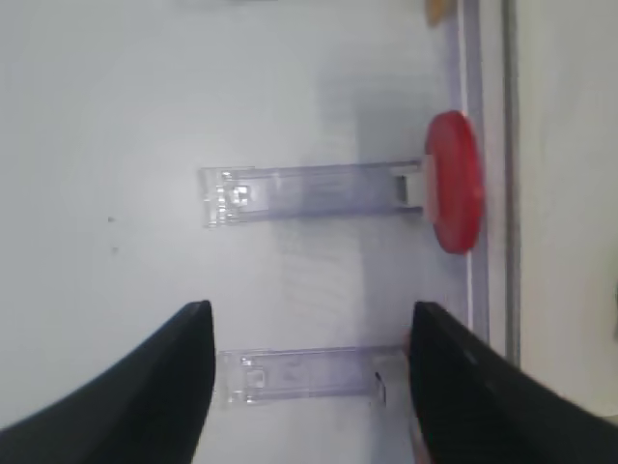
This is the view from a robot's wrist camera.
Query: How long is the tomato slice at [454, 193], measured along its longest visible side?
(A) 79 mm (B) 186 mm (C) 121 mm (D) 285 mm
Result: (A) 79 mm
